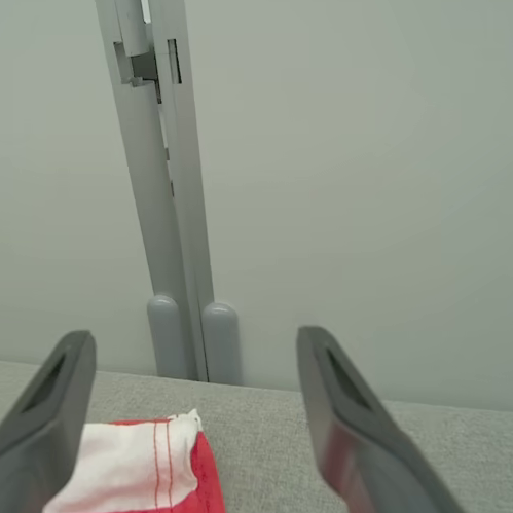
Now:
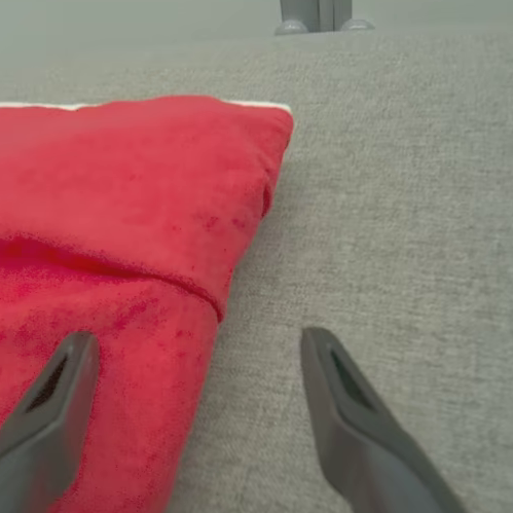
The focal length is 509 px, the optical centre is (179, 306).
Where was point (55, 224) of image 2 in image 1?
out of view
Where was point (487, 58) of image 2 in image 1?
[243, 502]
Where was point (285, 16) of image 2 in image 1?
[156, 291]
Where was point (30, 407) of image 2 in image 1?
on the gripper
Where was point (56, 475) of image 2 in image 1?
on the gripper
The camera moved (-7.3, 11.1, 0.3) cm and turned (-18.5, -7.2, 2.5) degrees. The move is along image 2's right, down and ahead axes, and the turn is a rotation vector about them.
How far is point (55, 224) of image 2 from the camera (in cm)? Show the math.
In image 1: out of view, so can't triangulate
Depth ≈ 11.6 cm
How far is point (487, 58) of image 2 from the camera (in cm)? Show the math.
In image 1: (243, 502)
Lens distortion: small
Without the rotation = (243, 502) rotated by (18.5, 7.2, -2.5) degrees = (308, 327)
Disparity in y = 327 - 58 = 269 px
Pixels from centre = 327 - 306 = 21 px
Depth = (focal length * move down - pixels from centre * move ahead) / disparity = (509 * 11.1 - 21 * 0.3) / 269 = (5649.9 - 6.3) / 269 = 5643.6 / 269 = 21.0 cm
